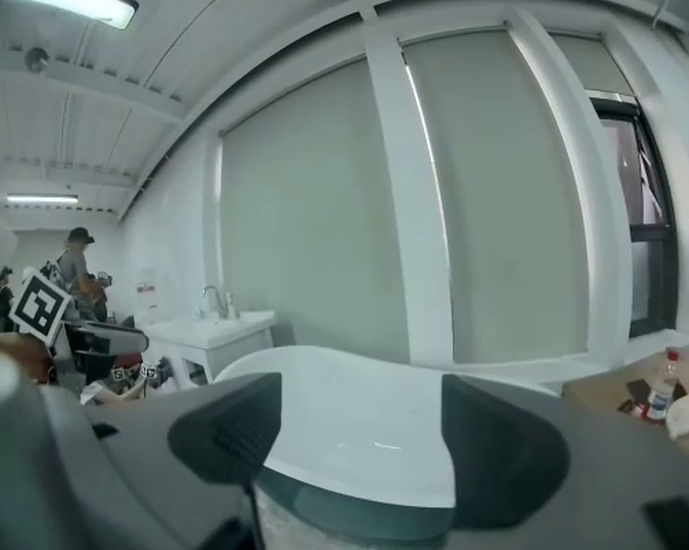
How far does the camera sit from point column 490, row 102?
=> Approximately 81.4 cm
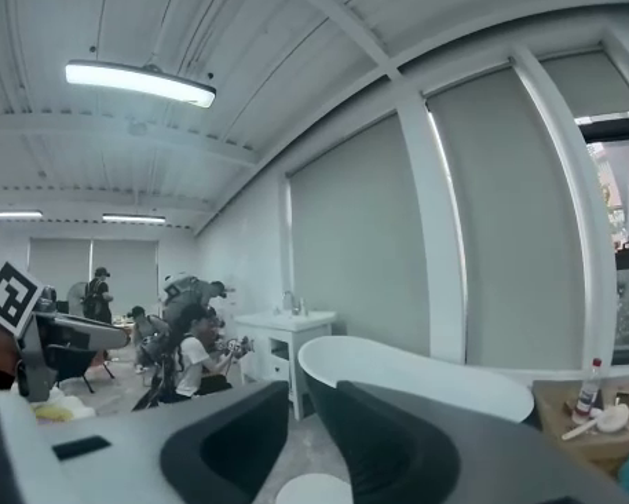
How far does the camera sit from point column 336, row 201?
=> Approximately 213.9 cm
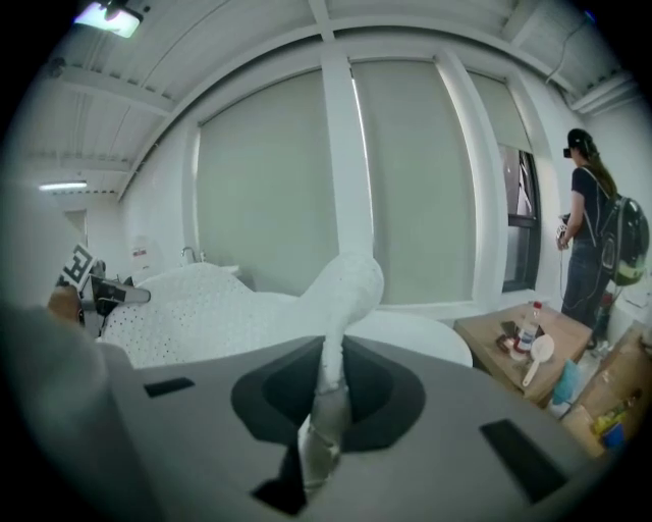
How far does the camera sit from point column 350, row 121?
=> Approximately 81.2 cm
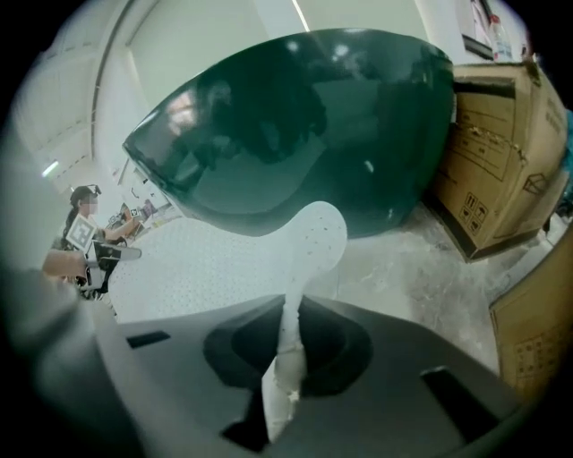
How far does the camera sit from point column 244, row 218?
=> Approximately 40.0 cm
